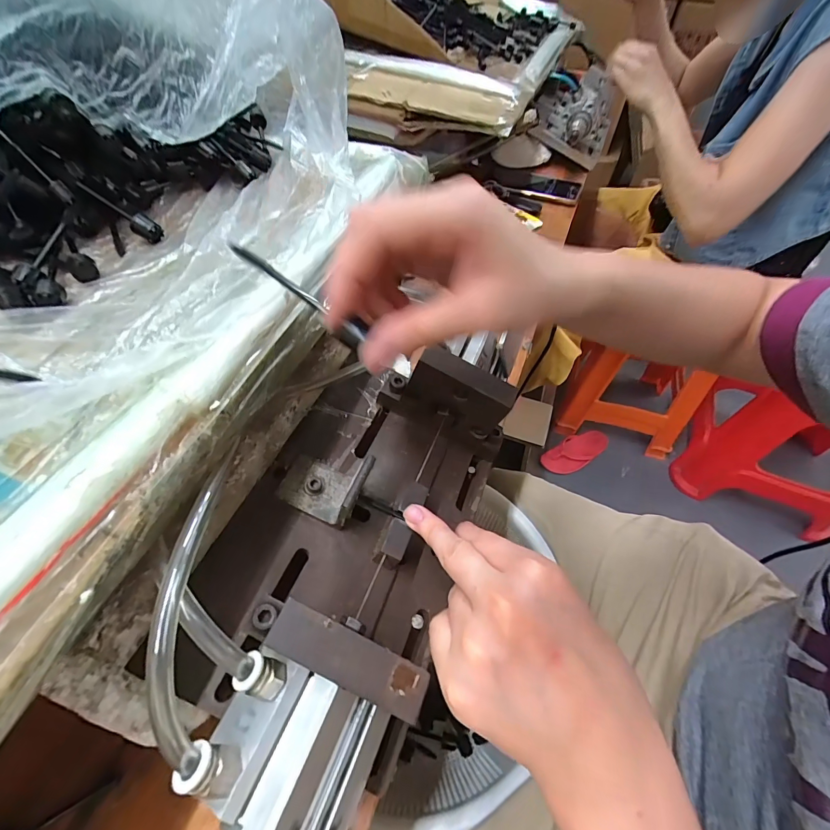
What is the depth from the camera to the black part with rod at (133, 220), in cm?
28.0
